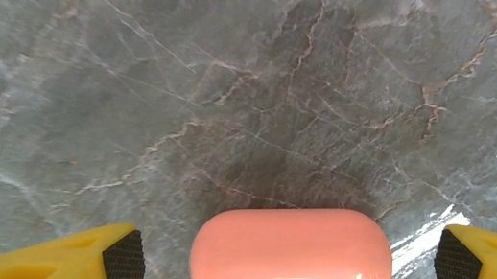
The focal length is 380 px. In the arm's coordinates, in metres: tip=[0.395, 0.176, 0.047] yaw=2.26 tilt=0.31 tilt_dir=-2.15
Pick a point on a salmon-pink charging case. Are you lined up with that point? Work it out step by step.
Salmon-pink charging case: pixel (280, 270)
Where the gripper would land: (293, 216)
Gap right in the image ~ -0.004 m
Gap up in the image ~ -0.014 m
Image right, in the arm's axes = (cos(yaw), sin(yaw)) = (cos(2.26), sin(2.26)) = (-0.636, 0.772)
Image up, in the arm's axes = (-sin(yaw), cos(yaw)) = (-0.772, -0.636)
Move = gap right * image right + gap up * image up = -0.004 * (-0.636, 0.772) + (-0.014) * (-0.772, -0.636) = (0.013, 0.006) m
Goal = tip + move = (0.395, 0.176) + (0.013, 0.006) = (0.408, 0.182) m
Length of the move = sqrt(0.013**2 + 0.006**2) = 0.014 m
Lined up (within 0.02 m)? 0.014 < 0.02, so yes
